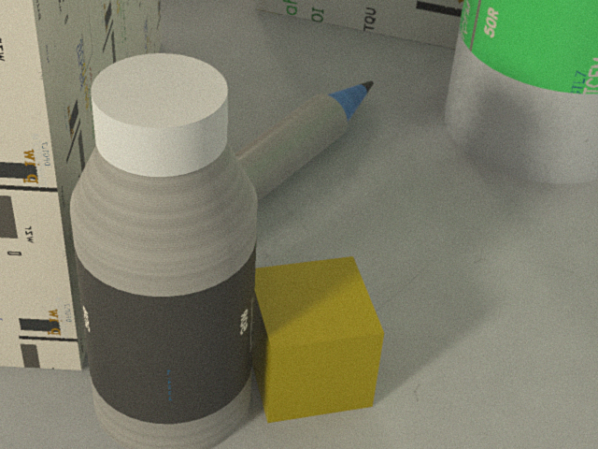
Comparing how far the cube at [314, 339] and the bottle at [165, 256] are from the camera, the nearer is the bottle.
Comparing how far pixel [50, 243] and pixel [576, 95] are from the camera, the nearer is pixel [50, 243].
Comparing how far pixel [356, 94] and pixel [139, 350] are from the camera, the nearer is pixel [139, 350].
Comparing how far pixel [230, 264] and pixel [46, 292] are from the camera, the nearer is pixel [230, 264].
